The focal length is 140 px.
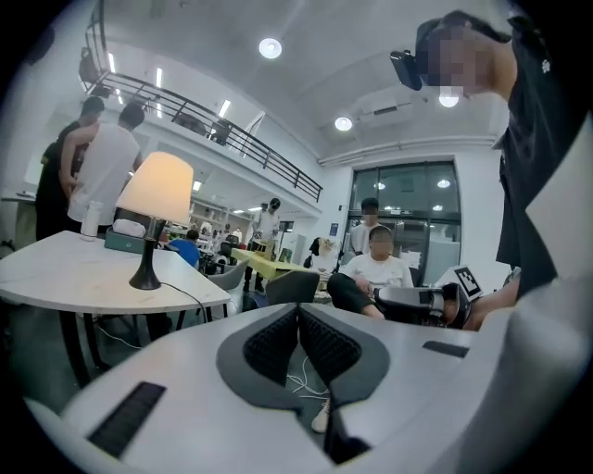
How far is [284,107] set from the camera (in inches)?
131.92

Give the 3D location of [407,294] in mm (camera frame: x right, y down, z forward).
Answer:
(156, 81, 158)

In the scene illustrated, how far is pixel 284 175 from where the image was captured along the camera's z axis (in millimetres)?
4132

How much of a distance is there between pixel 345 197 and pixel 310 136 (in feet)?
8.352

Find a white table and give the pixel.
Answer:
(56,273)

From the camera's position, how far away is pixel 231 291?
2.084 meters

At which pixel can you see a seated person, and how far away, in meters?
[375, 269], 1.033 meters

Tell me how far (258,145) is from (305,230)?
3.308 m

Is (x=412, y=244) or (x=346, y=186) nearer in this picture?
(x=412, y=244)

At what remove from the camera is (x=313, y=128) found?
4.136 metres

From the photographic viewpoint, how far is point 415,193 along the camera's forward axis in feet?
10.785

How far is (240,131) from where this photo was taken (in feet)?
9.628

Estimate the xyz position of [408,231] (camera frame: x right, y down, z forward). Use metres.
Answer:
(3.083, -0.140, 3.262)

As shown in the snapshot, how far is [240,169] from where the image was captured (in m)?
2.983

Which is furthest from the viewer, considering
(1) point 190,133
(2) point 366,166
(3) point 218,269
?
(2) point 366,166

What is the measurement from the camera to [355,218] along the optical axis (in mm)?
4406

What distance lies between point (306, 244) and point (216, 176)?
3670mm

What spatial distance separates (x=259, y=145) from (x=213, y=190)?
1984 mm

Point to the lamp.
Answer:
(156, 186)
